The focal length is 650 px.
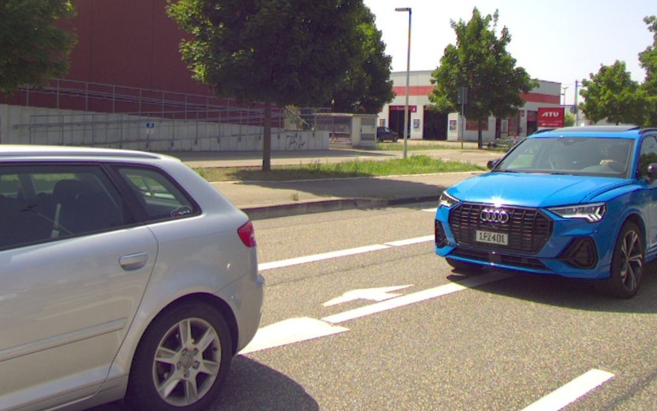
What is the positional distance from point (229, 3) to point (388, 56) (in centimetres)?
2799

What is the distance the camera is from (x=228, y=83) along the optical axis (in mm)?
16482

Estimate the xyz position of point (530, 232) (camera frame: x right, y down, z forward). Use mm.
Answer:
(1837, 226, 6304)

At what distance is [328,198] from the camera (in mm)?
13103

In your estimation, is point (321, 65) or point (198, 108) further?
point (198, 108)

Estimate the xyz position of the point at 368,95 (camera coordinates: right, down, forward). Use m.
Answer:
(2.55, -6.83, 42.02)

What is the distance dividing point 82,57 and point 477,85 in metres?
24.8

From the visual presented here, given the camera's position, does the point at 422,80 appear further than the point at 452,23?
Yes

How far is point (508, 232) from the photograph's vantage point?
253 inches

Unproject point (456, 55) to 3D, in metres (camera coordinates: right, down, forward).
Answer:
(7.95, -9.10, 41.25)

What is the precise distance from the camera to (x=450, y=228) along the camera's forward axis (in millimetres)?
6882

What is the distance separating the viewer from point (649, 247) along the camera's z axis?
270 inches

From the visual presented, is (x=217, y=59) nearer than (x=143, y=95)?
Yes

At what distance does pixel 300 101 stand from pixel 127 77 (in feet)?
41.3

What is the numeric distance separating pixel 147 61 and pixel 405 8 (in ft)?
37.9

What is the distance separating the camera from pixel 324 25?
17.9 meters

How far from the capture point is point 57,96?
24.8m

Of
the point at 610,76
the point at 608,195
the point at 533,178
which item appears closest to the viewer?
the point at 608,195

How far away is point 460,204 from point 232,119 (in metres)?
25.9

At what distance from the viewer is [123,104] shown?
27041 mm

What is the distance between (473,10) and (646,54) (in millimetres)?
10322

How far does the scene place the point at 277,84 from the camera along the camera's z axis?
666 inches

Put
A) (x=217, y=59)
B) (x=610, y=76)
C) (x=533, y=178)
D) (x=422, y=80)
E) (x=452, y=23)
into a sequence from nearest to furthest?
(x=533, y=178) → (x=217, y=59) → (x=452, y=23) → (x=610, y=76) → (x=422, y=80)
